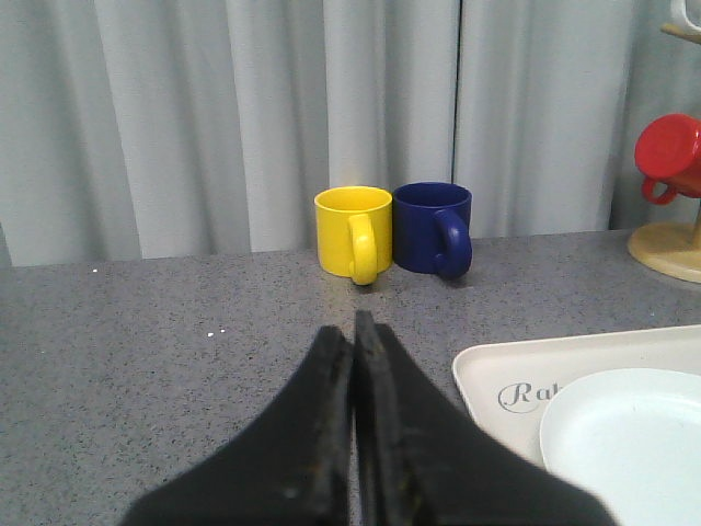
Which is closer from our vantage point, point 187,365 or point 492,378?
point 492,378

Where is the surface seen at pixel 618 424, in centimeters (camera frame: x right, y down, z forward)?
(18.6, 13.0, 37.8)

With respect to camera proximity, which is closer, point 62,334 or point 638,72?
point 62,334

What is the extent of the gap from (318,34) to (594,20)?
30.1cm

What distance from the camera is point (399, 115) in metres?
0.64

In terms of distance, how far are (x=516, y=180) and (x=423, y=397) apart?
24.79 inches

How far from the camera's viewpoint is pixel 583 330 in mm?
489

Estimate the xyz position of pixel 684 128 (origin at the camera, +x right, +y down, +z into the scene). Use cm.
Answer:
(31.2, -10.3, 50.7)

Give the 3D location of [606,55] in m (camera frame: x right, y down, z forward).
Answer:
(0.282, -0.203, 0.599)

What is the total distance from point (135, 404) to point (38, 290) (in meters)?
0.27

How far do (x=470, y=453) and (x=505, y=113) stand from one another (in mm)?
615

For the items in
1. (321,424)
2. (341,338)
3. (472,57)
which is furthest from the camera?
(472,57)

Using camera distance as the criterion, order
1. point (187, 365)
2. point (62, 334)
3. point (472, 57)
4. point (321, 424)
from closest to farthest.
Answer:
point (321, 424)
point (187, 365)
point (62, 334)
point (472, 57)

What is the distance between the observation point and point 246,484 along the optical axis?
61 millimetres

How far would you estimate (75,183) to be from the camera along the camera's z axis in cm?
65.3

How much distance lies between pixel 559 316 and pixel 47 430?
44.2 centimetres

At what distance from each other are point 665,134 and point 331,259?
35.8cm

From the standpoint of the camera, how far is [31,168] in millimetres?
627

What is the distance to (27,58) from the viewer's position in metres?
0.59

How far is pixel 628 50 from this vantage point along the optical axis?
595 mm

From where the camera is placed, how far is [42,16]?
0.59 meters

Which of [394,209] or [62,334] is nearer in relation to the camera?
[62,334]

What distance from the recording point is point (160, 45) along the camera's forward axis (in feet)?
1.93
